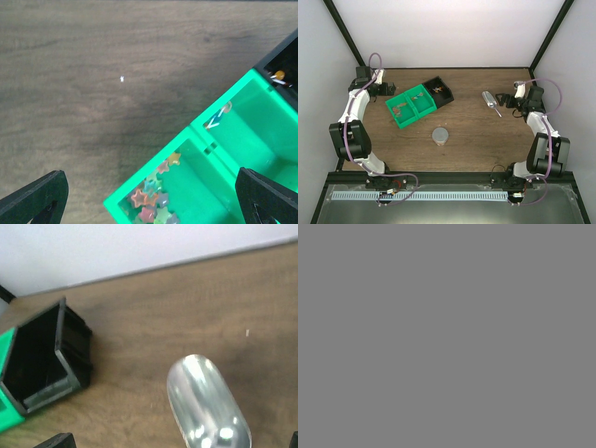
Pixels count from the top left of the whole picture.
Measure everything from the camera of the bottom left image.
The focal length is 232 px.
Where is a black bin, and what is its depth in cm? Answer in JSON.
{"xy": [46, 366], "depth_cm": 45.5}
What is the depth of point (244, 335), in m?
0.304
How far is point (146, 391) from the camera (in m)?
0.327
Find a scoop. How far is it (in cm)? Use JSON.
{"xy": [208, 413], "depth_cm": 20.1}
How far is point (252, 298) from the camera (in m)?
0.331
